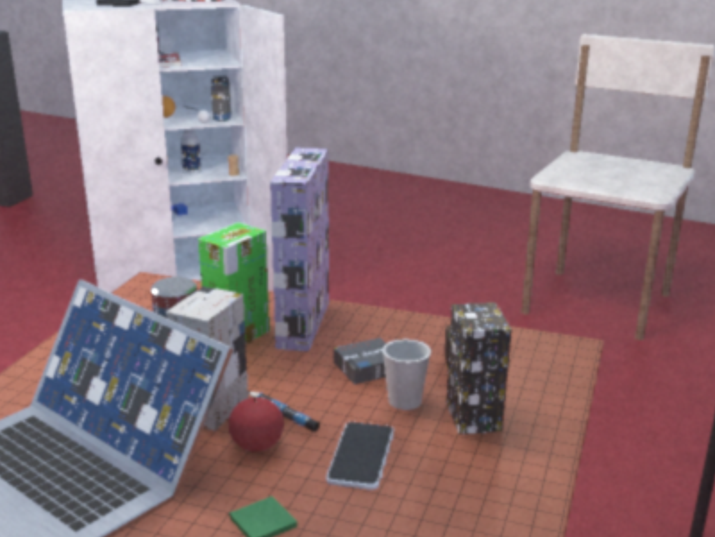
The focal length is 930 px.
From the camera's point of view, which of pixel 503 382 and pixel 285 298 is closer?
pixel 503 382

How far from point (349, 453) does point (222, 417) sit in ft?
0.656

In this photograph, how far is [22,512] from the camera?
110.4 centimetres

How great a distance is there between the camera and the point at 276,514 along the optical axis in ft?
3.646

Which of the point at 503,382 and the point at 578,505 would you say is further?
the point at 578,505

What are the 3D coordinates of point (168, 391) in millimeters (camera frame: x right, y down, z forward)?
(-245, 159, 1191)

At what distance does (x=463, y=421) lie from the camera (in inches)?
50.66

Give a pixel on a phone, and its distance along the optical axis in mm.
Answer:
[360, 455], 1230 mm

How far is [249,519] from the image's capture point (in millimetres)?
1101

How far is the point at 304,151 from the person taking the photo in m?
1.564

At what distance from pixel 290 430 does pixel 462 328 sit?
28.3 centimetres

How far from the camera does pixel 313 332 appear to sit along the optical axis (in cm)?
155.0

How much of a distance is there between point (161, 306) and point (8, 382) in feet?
0.855

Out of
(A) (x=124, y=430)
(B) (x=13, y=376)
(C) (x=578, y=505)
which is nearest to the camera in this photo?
(A) (x=124, y=430)

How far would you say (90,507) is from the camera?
1114 mm

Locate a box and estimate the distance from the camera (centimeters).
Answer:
(478, 367), 125.5 centimeters

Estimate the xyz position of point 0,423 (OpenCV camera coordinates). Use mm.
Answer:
(-502, 217, 1287)

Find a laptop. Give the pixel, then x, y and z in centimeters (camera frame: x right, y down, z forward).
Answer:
(77, 441), at (-38.2, 23.5, 124.8)

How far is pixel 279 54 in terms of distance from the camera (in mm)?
2827

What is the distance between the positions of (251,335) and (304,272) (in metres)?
0.163
